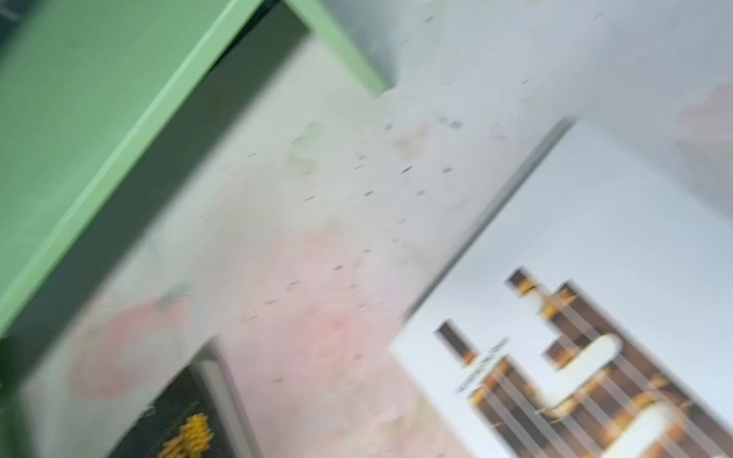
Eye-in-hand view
Q1. Report the depth value at the spot at (64,82). (in centimetres) A rough figure will do. Answer in JSON.
A1. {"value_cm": 33}

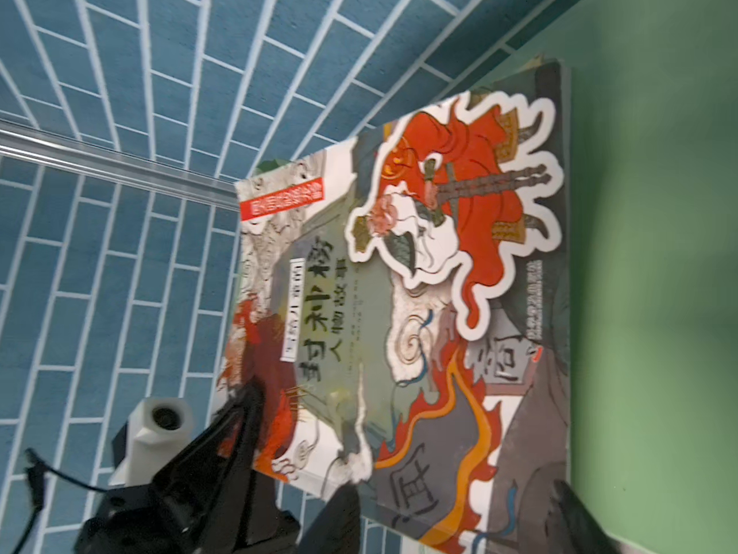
Q2. Report the depth value at the spot at (390,263). (in centimetres) A rough figure will do. Answer in JSON.
A2. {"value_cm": 19}

